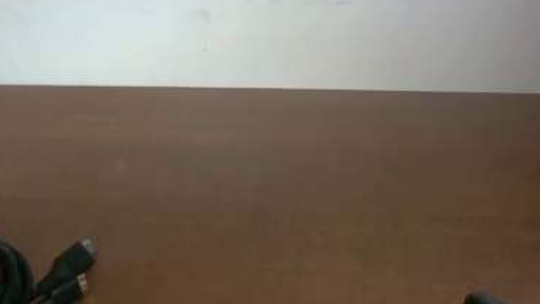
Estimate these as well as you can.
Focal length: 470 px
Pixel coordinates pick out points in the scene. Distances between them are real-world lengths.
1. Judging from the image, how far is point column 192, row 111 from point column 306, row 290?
11.9 inches.
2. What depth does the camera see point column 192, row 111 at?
22.2 inches.
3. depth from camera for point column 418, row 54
23.7 inches.
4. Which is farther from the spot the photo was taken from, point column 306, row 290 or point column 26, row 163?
Point column 26, row 163.
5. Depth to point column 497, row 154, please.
19.4 inches.
